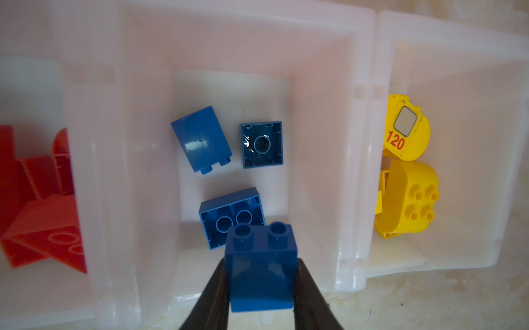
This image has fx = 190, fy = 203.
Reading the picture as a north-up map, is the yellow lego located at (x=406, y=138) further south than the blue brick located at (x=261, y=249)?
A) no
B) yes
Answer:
A)
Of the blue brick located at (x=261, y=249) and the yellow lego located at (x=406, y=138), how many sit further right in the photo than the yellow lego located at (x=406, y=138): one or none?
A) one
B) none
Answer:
B)
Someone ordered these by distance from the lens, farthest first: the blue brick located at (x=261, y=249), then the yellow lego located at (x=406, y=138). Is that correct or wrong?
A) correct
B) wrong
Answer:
B)
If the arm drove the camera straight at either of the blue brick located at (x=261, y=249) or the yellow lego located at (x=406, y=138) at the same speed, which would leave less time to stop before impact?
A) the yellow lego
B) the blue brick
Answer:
B)
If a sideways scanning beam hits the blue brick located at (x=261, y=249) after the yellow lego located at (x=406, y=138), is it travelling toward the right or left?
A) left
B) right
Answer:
A)
